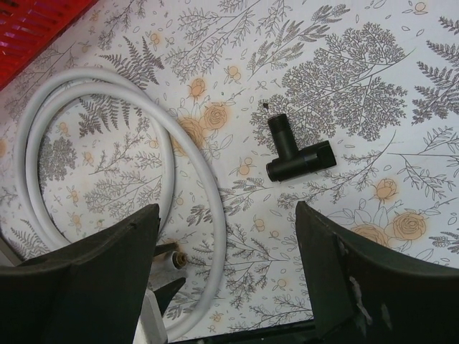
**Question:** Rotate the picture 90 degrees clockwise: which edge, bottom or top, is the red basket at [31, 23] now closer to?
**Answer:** Top.

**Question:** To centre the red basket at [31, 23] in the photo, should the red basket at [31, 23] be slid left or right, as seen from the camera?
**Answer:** Right.

